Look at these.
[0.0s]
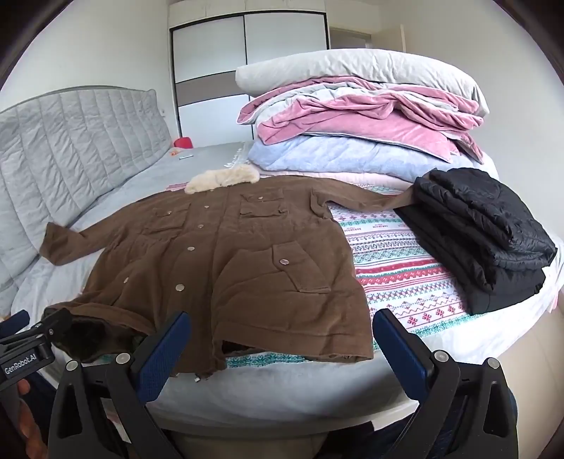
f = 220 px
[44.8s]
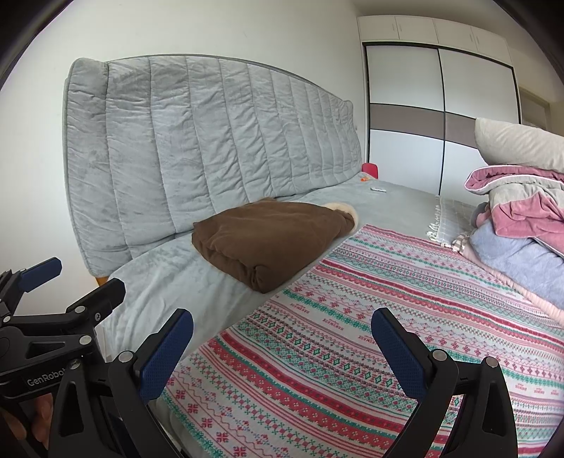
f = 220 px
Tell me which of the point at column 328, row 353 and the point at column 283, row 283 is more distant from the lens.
point at column 283, row 283

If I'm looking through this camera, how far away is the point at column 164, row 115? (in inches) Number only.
18.2

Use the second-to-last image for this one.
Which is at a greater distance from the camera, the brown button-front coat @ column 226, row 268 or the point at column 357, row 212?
point at column 357, row 212

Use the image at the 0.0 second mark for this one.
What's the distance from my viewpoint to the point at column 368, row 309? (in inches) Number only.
10.2

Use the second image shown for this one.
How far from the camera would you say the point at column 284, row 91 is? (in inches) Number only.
32.2

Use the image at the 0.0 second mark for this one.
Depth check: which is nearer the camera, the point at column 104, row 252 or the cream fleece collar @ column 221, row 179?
point at column 104, row 252

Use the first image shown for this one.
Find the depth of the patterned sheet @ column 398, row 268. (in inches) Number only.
14.0

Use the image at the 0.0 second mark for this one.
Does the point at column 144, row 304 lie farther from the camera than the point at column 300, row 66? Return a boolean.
false

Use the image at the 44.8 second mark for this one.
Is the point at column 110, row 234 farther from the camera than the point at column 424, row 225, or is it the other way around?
point at column 424, row 225

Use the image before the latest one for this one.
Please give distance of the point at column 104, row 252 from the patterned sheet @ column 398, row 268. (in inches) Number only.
25.3

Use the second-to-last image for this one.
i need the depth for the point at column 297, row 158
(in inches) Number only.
28.5

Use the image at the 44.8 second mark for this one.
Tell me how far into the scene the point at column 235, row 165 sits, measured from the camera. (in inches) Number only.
26.5

